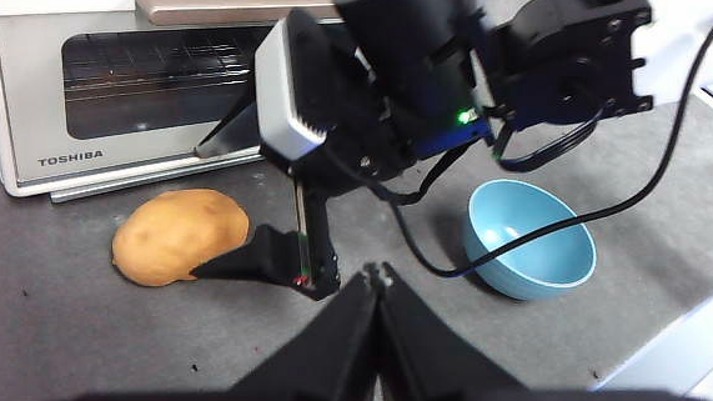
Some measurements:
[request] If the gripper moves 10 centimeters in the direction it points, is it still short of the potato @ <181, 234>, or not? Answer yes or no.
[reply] yes
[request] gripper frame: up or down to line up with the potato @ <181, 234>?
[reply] down
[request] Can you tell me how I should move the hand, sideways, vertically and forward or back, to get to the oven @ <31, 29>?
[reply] left by 19.8 centimeters, then up by 3.1 centimeters, then forward by 22.7 centimeters
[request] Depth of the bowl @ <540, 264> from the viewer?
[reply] 52.6 centimeters
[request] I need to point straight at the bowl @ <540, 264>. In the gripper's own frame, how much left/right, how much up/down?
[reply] right by 15.0 centimeters, then down by 19.8 centimeters
